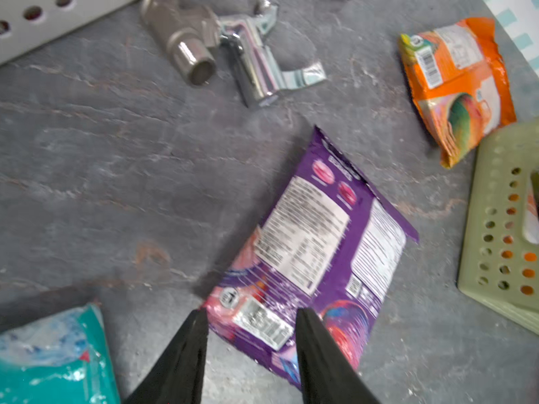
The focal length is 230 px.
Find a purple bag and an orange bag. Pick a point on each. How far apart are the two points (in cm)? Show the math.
Purple bag: at (319, 254), depth ≈ 15.4 cm
Orange bag: at (454, 66), depth ≈ 22.9 cm
Offset in the image plane ≈ 22.7 cm
Depth offset = 22.9 - 15.4 = 7.5 cm
Straight-line distance = √(offset in the image plane² + depth offset²) = √(22.7² + 7.5²) = 23.9 cm
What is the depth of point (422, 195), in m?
0.243
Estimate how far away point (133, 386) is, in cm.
13.0
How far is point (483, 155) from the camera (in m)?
0.280
